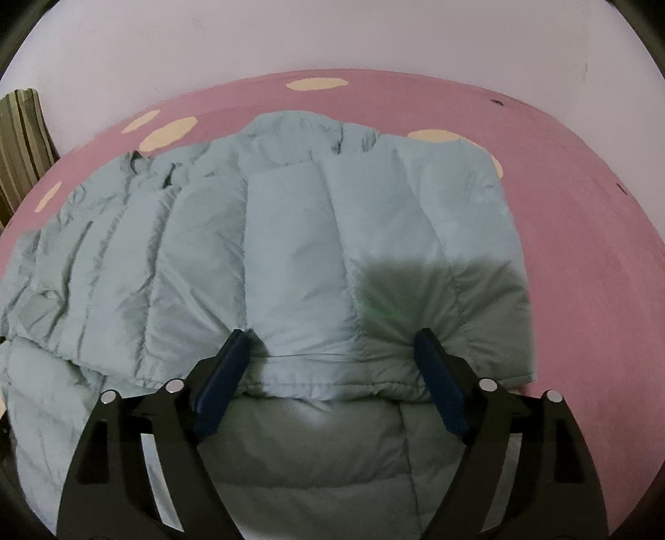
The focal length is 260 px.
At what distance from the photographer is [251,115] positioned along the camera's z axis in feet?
0.969

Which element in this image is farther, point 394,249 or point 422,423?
point 394,249

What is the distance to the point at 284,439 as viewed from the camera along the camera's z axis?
89 millimetres

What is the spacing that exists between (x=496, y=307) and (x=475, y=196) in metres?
0.077

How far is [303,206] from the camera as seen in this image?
156 mm

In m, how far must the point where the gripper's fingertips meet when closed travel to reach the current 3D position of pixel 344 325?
0.021

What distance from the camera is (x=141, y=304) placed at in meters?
0.121

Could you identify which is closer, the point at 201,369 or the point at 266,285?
the point at 201,369

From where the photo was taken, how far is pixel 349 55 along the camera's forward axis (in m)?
0.432

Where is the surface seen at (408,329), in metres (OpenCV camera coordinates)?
(0.036, 0.026, 0.115)

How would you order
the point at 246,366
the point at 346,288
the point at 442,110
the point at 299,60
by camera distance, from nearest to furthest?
the point at 246,366
the point at 346,288
the point at 442,110
the point at 299,60

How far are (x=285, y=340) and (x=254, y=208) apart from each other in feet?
0.305

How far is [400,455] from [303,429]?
0.142 feet

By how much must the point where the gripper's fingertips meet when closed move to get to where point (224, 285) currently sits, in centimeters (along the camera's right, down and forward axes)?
(-5.8, -3.1, 0.2)

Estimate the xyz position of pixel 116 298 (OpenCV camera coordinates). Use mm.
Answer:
(-137, 15, 122)

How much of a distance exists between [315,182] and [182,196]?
0.354 ft

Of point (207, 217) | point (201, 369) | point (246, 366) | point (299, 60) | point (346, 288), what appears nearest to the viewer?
point (201, 369)

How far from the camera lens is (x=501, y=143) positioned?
26.0 cm

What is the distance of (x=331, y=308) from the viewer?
0.119m

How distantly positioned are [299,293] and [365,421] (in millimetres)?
67

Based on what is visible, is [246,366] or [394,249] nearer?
[246,366]

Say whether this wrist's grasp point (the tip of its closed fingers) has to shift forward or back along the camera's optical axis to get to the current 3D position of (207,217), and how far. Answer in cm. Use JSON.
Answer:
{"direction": "forward", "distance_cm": 3.0}

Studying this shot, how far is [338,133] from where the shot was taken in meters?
0.214

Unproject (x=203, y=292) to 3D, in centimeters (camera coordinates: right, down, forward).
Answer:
(-6.9, 0.9, 12.8)

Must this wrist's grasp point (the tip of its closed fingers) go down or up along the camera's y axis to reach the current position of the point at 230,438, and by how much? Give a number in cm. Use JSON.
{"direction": "down", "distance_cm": 3.3}

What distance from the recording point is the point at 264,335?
0.115 meters

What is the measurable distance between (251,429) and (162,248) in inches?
4.97
